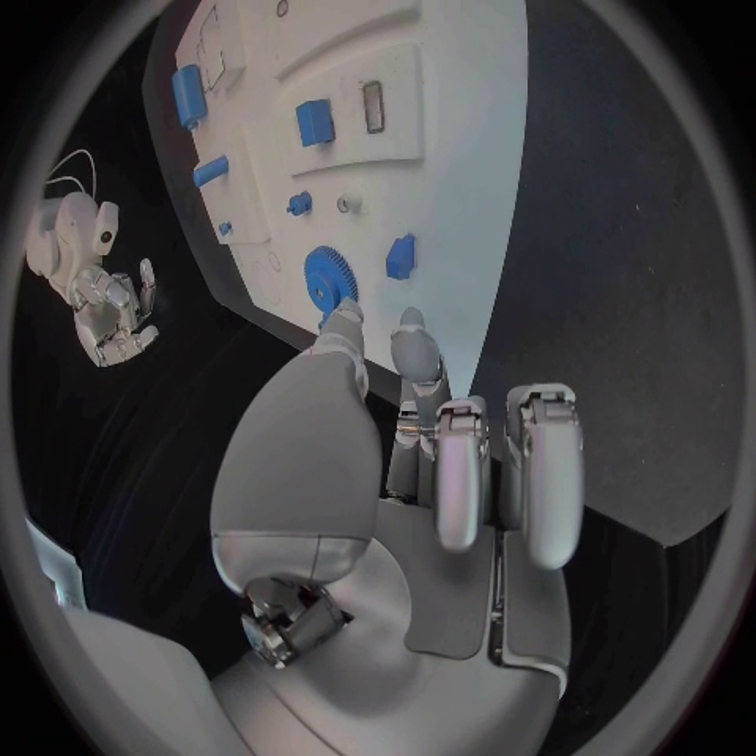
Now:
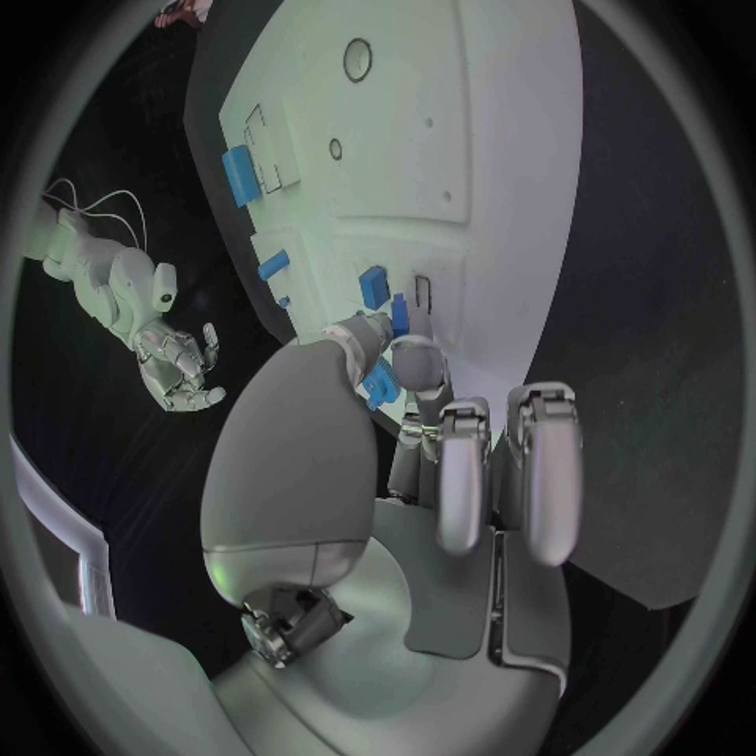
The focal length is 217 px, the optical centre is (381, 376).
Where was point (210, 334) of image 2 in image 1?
[147, 272]
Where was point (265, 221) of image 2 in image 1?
[209, 142]
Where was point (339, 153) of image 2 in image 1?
[285, 9]
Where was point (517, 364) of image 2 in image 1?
[504, 170]
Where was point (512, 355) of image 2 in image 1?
[496, 157]
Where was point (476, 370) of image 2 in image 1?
[451, 203]
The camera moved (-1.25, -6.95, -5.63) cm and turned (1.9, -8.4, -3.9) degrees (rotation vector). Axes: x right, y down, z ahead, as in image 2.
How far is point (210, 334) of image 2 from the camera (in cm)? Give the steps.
Match in image 1: (147, 272)
Lens distortion: too large to triangulate
Estimated depth: about 27.4 cm
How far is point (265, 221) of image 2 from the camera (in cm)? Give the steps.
Match in image 1: (209, 142)
Lens distortion: too large to triangulate
Estimated depth: about 24.8 cm
